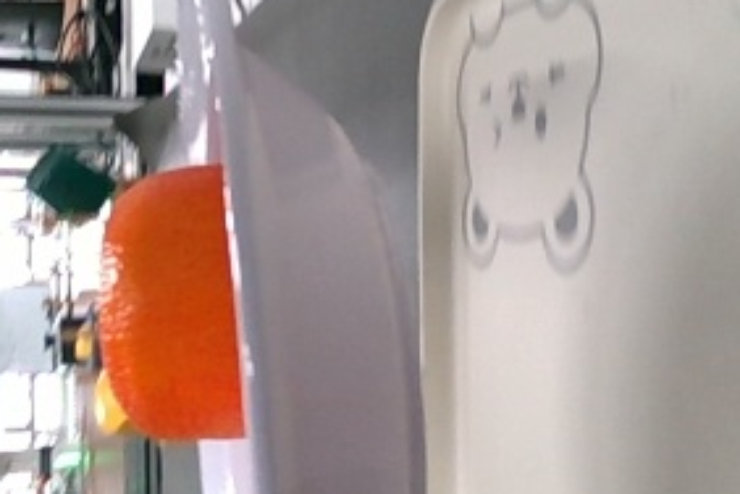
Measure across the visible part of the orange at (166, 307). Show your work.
Real span: about 5.7 cm
Opposite edges: (157, 174), (176, 436)
Span in the image = sqrt((176 - 157)^2 + (436 - 174)^2) = 263 px
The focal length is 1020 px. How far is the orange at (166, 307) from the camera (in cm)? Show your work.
Distance from the camera = focal length * real span / span in the image = 1020 * 5.7 / 263 = 22.1 cm
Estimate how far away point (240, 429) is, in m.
0.217
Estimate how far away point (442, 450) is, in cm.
42.4
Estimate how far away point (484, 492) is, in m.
0.399
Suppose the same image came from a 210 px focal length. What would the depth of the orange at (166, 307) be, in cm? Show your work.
Distance from the camera = focal length * real span / span in the image = 210 * 5.7 / 263 = 4.6 cm
